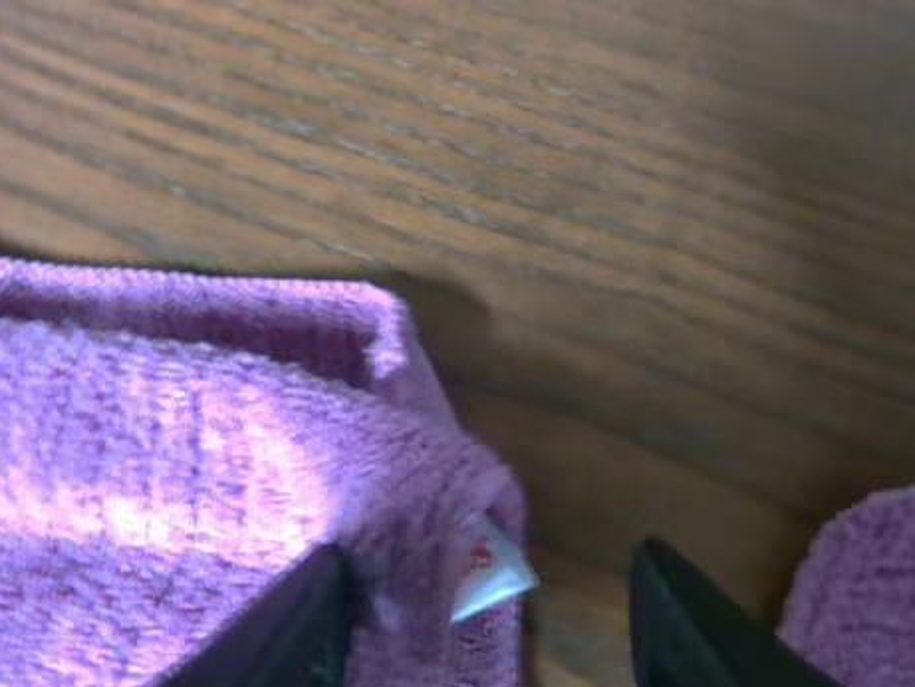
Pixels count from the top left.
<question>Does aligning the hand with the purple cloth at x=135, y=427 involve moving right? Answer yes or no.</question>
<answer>No</answer>
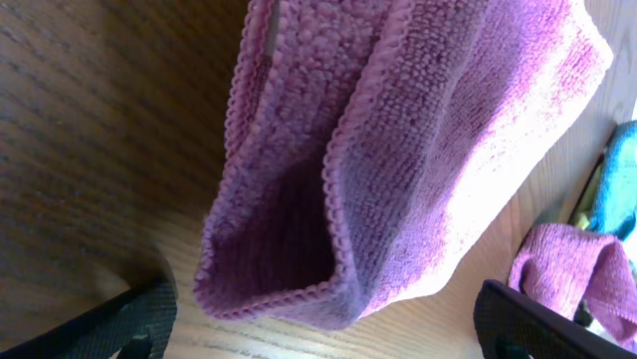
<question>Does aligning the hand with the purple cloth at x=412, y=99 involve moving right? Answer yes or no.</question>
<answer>Yes</answer>
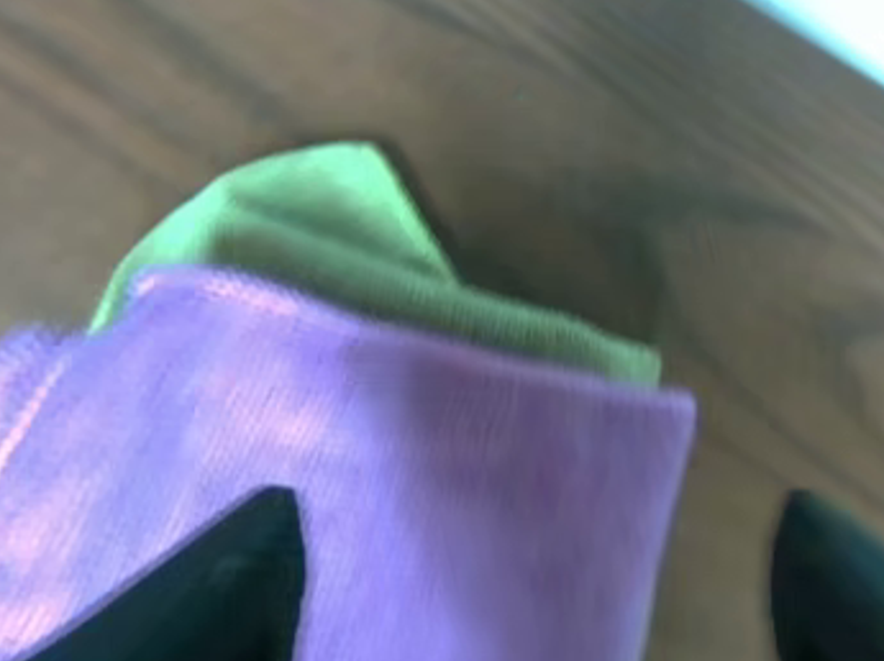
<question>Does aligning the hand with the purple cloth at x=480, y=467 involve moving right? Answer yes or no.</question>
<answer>No</answer>
